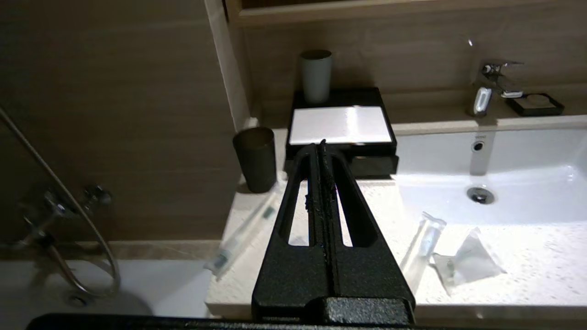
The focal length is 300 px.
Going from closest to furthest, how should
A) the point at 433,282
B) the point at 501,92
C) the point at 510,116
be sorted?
the point at 433,282 → the point at 501,92 → the point at 510,116

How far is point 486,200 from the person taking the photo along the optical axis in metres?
0.708

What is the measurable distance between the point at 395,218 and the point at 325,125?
9.52 inches

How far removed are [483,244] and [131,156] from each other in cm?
68.7

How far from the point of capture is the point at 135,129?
0.600m

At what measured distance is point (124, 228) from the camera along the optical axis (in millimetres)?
815

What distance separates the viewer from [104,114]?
22.93 inches

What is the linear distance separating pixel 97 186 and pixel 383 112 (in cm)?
69.3

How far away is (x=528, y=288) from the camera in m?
0.392

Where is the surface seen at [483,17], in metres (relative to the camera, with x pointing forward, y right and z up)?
(0.649, 0.414, 0.334)

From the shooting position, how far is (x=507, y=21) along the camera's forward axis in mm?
650

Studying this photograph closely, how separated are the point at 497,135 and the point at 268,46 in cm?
58.6

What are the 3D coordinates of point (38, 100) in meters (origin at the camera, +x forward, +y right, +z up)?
(0.571, -0.497, 0.134)

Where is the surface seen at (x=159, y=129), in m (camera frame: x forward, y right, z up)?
(0.596, -0.271, 0.082)

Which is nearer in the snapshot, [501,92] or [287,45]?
[501,92]

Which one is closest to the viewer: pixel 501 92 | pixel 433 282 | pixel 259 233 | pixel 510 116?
pixel 433 282

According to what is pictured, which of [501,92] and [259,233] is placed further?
[501,92]

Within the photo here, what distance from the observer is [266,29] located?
27.32 inches

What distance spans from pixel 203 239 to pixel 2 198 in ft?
1.673

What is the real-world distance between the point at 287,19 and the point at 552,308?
58.9 centimetres

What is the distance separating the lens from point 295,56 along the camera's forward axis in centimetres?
72.9

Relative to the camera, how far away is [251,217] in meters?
0.524

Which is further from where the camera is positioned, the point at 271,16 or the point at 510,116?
the point at 510,116
